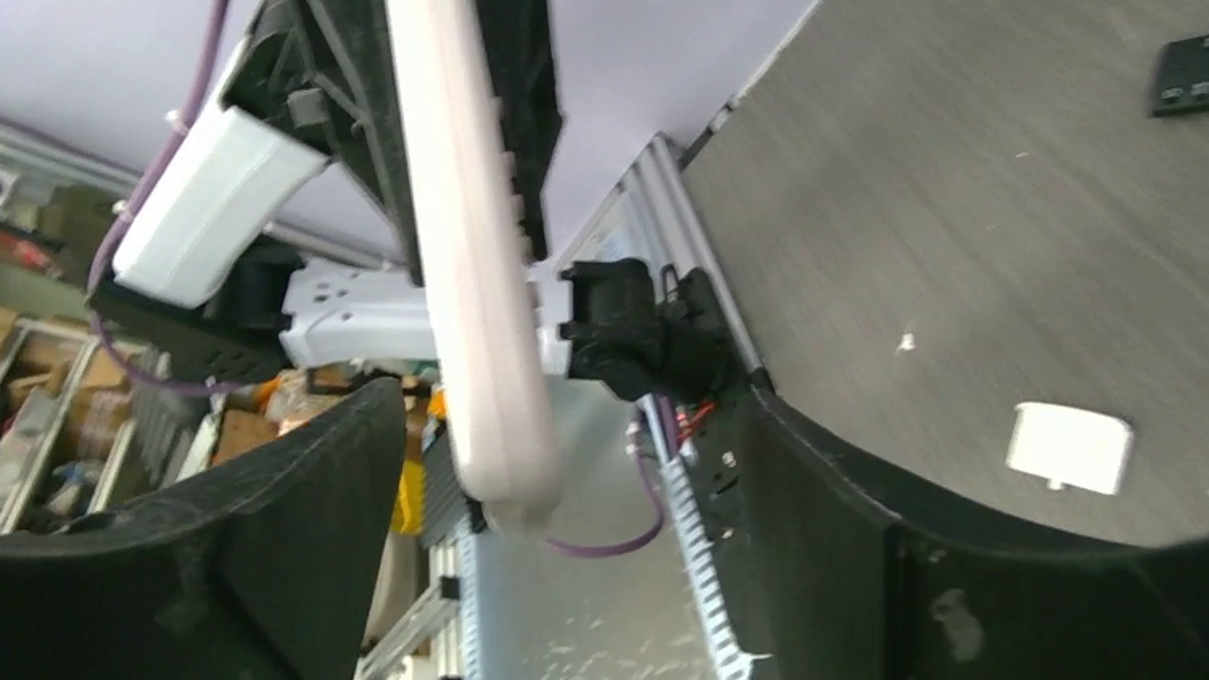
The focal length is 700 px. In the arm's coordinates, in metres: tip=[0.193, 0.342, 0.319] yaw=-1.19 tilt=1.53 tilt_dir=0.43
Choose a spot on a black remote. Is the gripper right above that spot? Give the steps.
Black remote: pixel (1208, 78)
Going straight down, the gripper lands at: (1166, 597)
Gap right in the image ~ 0.116 m
Gap up in the image ~ 0.206 m
Image right, in the arm's axes = (cos(yaw), sin(yaw)) = (cos(-1.19), sin(-1.19)) = (0.372, -0.928)
Image up, in the arm's axes = (-sin(yaw), cos(yaw)) = (0.928, 0.372)
Move = gap right * image right + gap up * image up = 0.116 * (0.372, -0.928) + 0.206 * (0.928, 0.372) = (0.234, -0.031) m
Goal = tip + move = (0.193, 0.342) + (0.234, -0.031) = (0.427, 0.311) m
Distance to move = sqrt(0.234**2 + (-0.031)**2) = 0.236 m
Lined up (within 0.02 m)? 0.236 >= 0.02, so no
